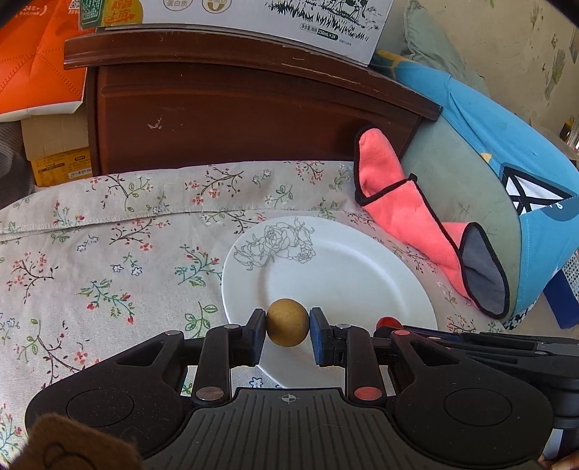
From this vantage point, how far off is the brown round fruit located at (287, 327)? I'd say 14.2 cm.
Report the depth value at the surface at (277, 257). I'd say 24.5 cm.
Of the two, the white plate located at (362, 260) and the flowered cloth located at (108, 253), which is closest to the camera? The flowered cloth is the nearer one.
